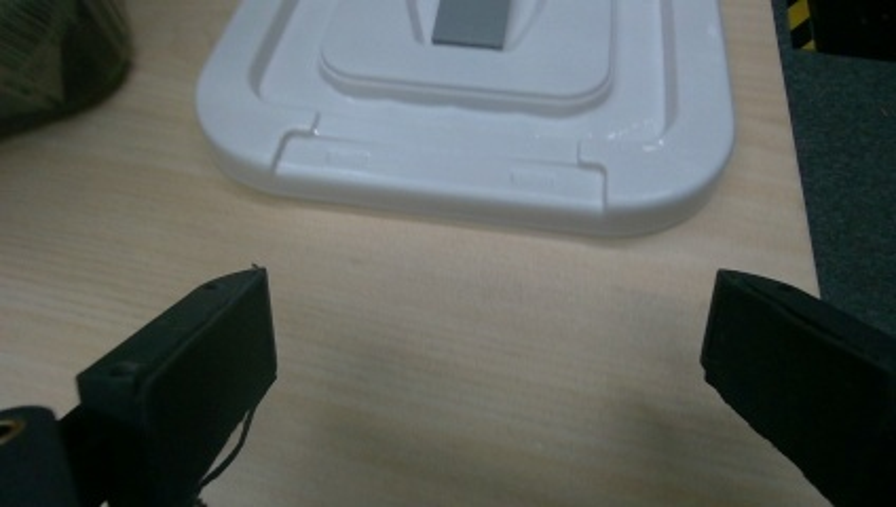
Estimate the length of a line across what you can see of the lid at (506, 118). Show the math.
Real size ~ 15.9 cm
Opposite edges: (199, 118), (732, 118)
Size in pixels = 732 - 199 = 533 px
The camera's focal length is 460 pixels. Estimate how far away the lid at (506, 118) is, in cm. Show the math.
Distance = focal length * real size / size in pixels = 460 * 15.9 / 533 = 13.7 cm
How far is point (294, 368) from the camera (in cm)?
11.5
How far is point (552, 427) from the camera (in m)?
0.11
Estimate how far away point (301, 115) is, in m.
0.14
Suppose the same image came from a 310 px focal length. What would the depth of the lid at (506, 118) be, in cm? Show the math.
Distance = focal length * real size / size in pixels = 310 * 15.9 / 533 = 9.2 cm
